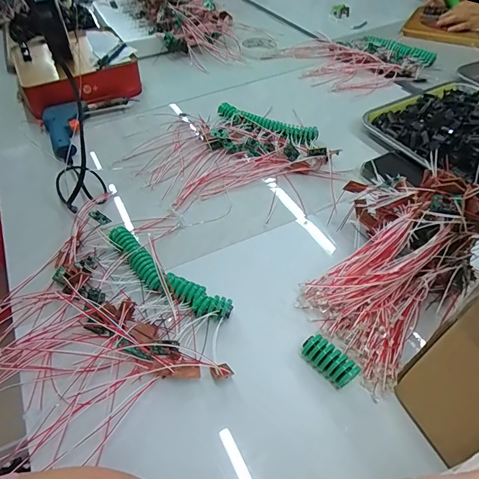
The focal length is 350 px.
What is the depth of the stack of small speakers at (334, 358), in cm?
35.9
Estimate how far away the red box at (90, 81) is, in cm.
74.5
